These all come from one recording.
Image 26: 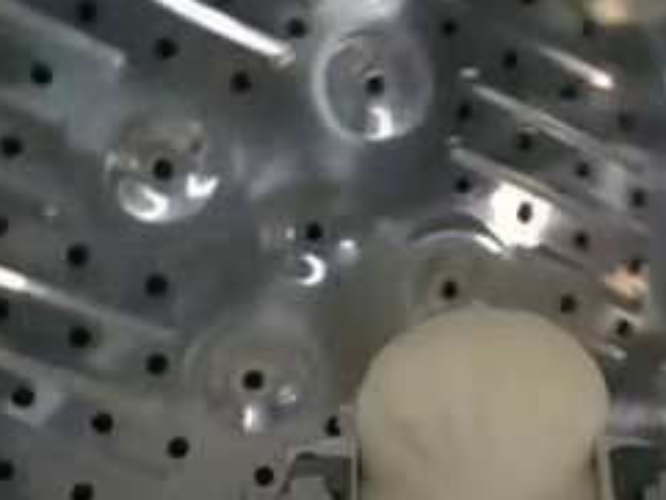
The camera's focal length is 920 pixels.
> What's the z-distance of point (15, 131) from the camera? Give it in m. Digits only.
0.277
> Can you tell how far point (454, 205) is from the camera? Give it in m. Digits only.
0.306
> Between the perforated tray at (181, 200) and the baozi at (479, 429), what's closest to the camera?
baozi
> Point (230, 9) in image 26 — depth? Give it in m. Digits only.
0.286
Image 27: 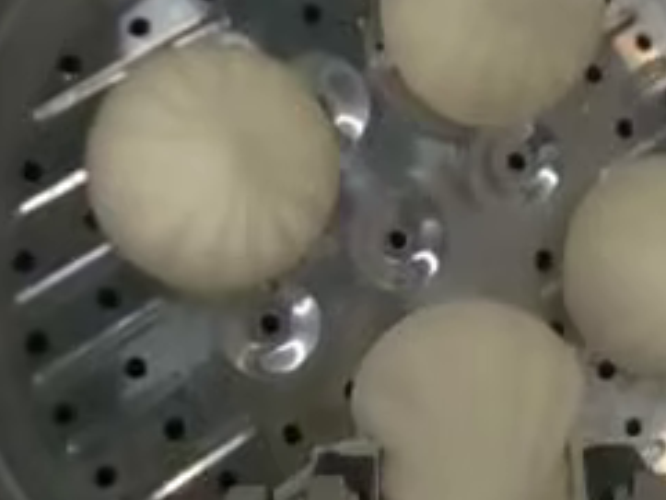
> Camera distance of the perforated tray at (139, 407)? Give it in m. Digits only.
0.287
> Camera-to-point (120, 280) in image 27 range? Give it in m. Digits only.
0.290
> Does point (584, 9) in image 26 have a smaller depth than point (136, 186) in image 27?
no
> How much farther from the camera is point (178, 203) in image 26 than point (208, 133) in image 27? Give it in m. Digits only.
0.041
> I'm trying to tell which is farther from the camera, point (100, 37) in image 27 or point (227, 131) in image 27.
point (100, 37) in image 27
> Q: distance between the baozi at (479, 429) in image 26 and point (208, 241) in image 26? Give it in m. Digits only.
0.113
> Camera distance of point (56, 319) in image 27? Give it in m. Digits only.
0.286
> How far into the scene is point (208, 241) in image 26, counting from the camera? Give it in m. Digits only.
0.292
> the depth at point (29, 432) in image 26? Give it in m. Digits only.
0.287
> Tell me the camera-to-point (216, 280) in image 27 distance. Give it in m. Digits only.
0.257
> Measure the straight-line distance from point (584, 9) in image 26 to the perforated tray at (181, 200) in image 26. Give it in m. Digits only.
0.150
